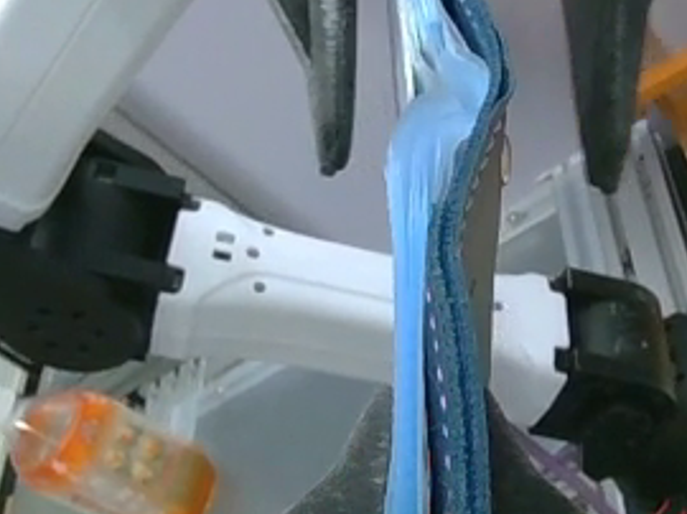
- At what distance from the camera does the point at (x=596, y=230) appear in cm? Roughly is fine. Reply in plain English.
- Its depth is about 73 centimeters.
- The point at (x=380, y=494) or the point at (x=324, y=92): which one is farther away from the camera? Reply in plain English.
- That would be the point at (x=324, y=92).
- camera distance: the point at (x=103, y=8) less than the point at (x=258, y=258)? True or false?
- true
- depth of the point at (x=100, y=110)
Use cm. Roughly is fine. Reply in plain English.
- About 37 centimeters.
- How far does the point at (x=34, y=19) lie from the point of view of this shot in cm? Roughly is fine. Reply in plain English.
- Somewhere near 34 centimeters.
